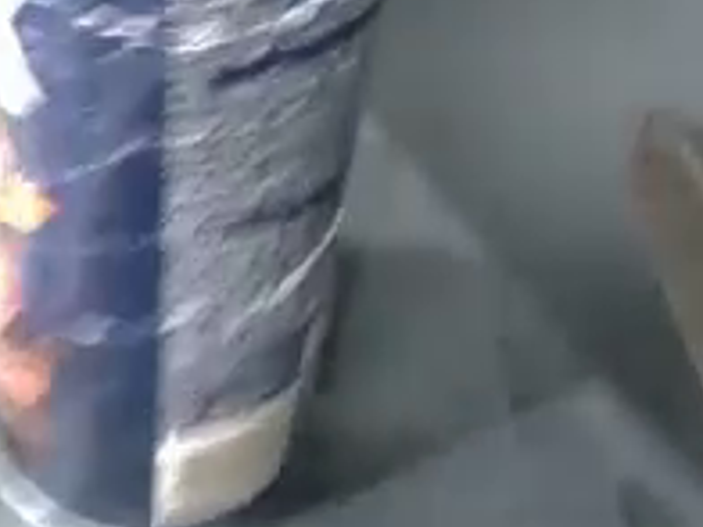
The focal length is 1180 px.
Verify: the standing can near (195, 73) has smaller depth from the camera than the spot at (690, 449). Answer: yes
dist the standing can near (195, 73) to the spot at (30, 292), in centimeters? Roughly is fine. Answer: That's roughly 5 cm.
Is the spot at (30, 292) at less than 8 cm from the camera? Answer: no
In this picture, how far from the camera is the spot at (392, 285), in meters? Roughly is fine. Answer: The camera is 0.27 m from the spot at (392, 285).
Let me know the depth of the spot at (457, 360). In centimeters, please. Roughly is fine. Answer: Looks like 26 cm.
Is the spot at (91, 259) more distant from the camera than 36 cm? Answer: no
